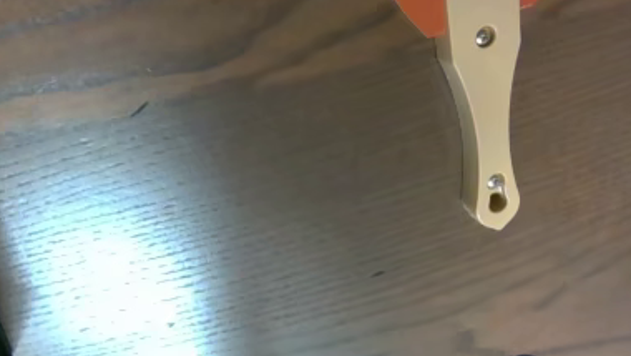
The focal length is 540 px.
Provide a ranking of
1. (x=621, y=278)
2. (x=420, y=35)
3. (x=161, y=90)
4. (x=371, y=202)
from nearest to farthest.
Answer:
1. (x=161, y=90)
2. (x=420, y=35)
3. (x=371, y=202)
4. (x=621, y=278)

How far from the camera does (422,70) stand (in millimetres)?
276

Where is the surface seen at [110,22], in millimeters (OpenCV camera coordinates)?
(-89, -68, 227)

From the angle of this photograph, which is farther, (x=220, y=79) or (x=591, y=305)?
(x=591, y=305)

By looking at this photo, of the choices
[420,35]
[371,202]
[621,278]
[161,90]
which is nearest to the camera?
[161,90]

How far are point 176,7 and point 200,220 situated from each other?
105 mm

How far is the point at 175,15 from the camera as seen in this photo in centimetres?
23.4

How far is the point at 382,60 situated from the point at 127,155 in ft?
0.430

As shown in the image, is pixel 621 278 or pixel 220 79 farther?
pixel 621 278

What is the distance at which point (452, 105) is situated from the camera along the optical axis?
0.287 m

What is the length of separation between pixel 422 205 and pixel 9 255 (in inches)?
8.65

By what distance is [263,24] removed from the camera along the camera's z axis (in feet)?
0.806

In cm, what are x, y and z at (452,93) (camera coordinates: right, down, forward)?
(6.7, -4.2, 28.4)

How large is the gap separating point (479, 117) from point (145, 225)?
6.82 inches

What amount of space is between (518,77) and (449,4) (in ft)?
0.216

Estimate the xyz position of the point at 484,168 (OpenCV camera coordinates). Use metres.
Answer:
(0.084, -0.004, 0.288)

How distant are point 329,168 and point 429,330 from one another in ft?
0.432

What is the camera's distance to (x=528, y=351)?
0.371m

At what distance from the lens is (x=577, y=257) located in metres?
0.349

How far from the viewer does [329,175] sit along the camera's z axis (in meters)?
0.284

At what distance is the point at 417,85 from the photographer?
27.8 cm

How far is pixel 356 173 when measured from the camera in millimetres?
288

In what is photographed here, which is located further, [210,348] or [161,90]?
[210,348]
